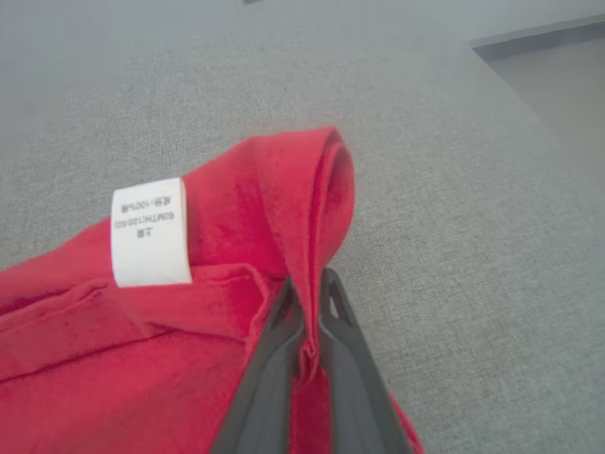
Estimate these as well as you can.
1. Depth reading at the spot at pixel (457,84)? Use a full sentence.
Along the camera's viewing axis, the spot at pixel (457,84) is 222 millimetres out.
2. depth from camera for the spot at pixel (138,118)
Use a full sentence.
Seen from the camera, the spot at pixel (138,118) lies at a depth of 241 millimetres.
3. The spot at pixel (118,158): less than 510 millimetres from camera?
yes
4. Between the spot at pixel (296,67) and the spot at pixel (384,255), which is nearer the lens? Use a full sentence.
Comparing how far the spot at pixel (384,255) and the spot at pixel (296,67) are from the camera, the nearer is the spot at pixel (384,255).
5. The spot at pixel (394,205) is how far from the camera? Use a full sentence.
The estimated depth of the spot at pixel (394,205) from the camera is 171 millimetres.
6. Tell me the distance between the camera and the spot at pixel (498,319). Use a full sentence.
Measured from the camera, the spot at pixel (498,319) is 134 millimetres away.
